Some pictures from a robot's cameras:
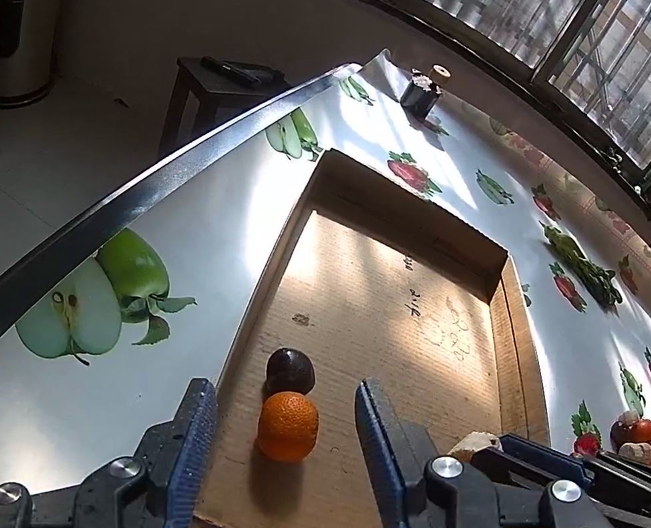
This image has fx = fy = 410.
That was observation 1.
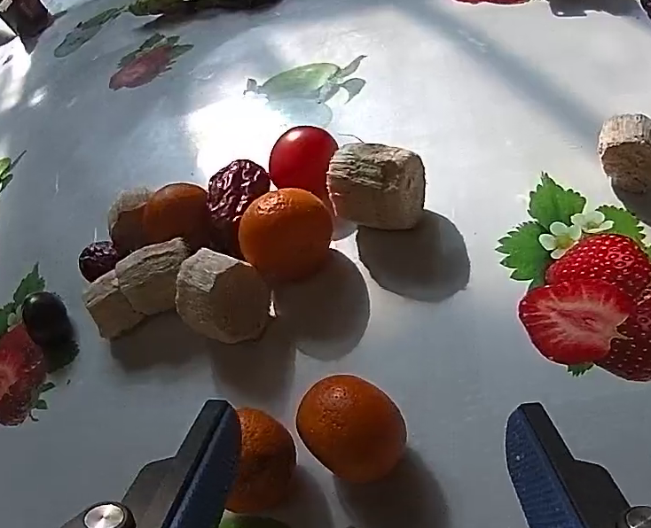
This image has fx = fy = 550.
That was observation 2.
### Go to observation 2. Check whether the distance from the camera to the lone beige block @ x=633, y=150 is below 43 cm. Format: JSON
{"answer": true}

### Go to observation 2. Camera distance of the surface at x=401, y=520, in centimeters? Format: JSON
{"answer_cm": 15.0}

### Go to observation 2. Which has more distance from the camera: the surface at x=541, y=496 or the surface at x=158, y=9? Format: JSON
{"answer": "surface at x=158, y=9"}

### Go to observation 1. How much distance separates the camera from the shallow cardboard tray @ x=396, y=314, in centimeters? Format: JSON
{"answer_cm": 29.2}

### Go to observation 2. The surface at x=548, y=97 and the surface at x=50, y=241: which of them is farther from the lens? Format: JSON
{"answer": "surface at x=50, y=241"}

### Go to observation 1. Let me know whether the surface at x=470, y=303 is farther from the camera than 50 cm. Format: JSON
{"answer": false}

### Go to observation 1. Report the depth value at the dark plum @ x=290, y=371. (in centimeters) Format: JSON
{"answer_cm": 19.9}

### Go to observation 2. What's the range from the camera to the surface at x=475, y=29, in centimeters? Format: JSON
{"answer_cm": 29.5}

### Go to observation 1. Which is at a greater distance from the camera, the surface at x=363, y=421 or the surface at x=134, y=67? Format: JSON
{"answer": "surface at x=134, y=67"}

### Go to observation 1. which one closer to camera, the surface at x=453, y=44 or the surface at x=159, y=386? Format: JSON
{"answer": "surface at x=159, y=386"}

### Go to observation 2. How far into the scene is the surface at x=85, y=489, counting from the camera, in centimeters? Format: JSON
{"answer_cm": 18.7}

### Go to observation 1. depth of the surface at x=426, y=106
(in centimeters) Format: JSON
{"answer_cm": 66.6}

